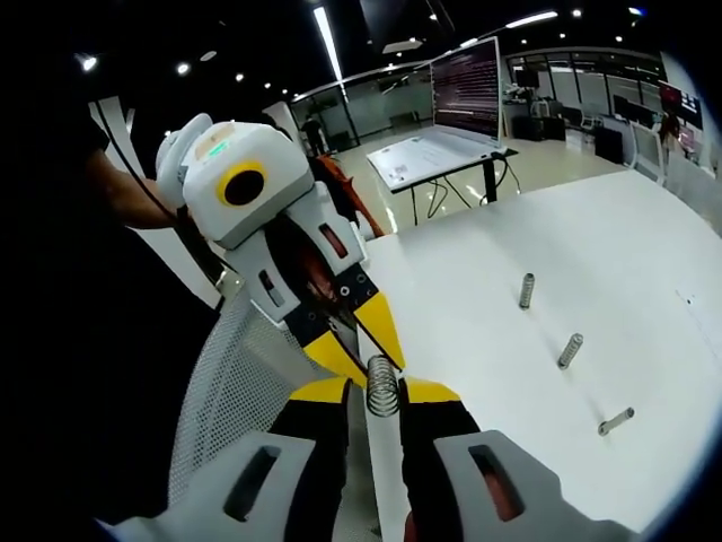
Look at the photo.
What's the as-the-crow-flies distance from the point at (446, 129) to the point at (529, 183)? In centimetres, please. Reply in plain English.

From the point at (446, 129) to the point at (529, 183) it is 235.7 cm.

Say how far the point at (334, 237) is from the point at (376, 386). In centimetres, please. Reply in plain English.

The point at (334, 237) and the point at (376, 386) are 9.0 cm apart.

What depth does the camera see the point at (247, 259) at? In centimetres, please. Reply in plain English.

The point at (247, 259) has a depth from the camera of 14.2 cm.

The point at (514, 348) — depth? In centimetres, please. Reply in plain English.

From where the picture was taken, the point at (514, 348) is about 24.7 cm away.

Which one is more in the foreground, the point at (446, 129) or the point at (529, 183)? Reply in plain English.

Between the point at (529, 183) and the point at (446, 129), the nearer to the camera turns out to be the point at (446, 129).

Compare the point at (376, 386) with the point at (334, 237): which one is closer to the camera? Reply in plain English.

Of the point at (376, 386) and the point at (334, 237), the one in front from the camera's view is the point at (376, 386).

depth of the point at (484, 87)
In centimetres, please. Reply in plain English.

Relative to the camera, the point at (484, 87) sits at a depth of 32.5 cm.

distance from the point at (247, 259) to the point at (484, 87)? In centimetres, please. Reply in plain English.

The point at (484, 87) lies at a distance from the point at (247, 259) of about 51.4 cm.

